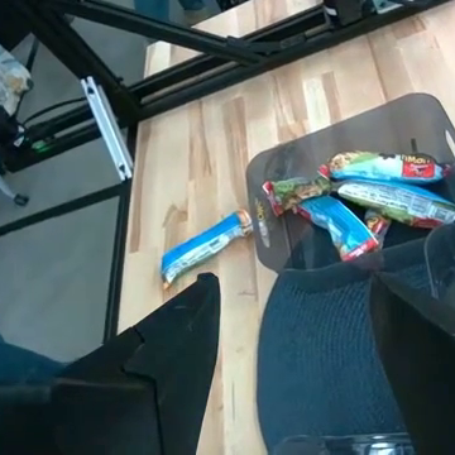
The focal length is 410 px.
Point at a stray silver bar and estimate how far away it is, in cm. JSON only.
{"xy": [96, 96], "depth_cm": 59.3}
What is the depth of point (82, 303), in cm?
167.0
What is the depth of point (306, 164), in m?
0.43
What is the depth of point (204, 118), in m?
0.61
